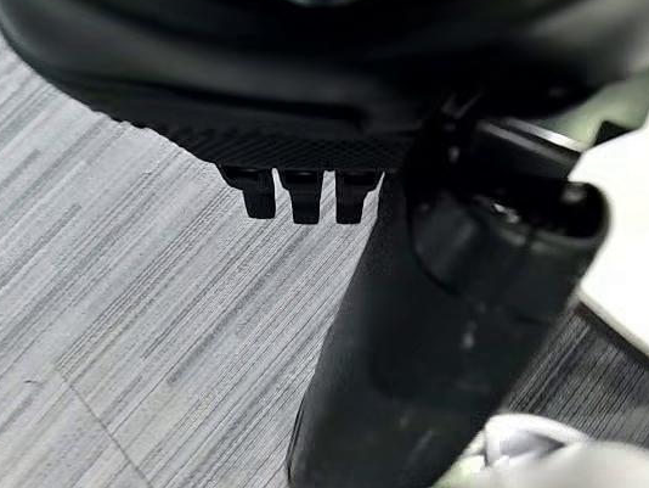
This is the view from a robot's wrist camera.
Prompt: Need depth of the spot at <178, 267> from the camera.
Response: The camera is 691 mm from the spot at <178, 267>.

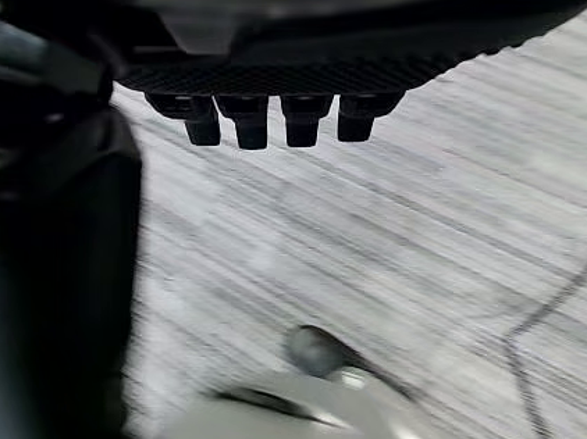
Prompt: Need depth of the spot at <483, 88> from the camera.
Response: The camera is 644 mm from the spot at <483, 88>.

